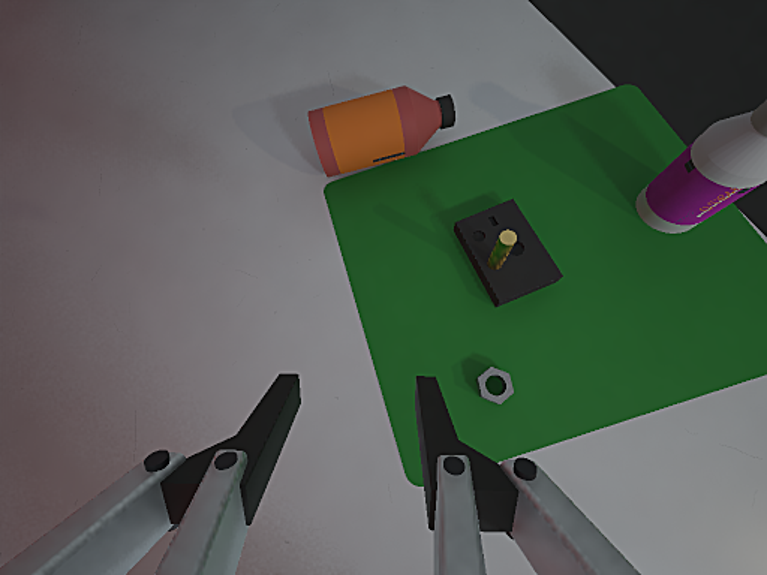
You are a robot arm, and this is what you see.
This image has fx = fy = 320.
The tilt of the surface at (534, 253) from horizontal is 0 degrees.
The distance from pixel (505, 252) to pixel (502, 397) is 116 millimetres.
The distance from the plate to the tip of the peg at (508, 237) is 50 millimetres.
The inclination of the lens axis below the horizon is 70 degrees.
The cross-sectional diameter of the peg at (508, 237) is 13 millimetres.
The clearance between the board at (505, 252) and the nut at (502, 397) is 55 millimetres.
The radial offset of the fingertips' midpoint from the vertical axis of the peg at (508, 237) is 146 millimetres.
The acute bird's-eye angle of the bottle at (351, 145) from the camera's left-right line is 13 degrees.
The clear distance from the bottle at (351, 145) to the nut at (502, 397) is 224 millimetres.
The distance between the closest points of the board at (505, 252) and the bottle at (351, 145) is 88 millimetres.
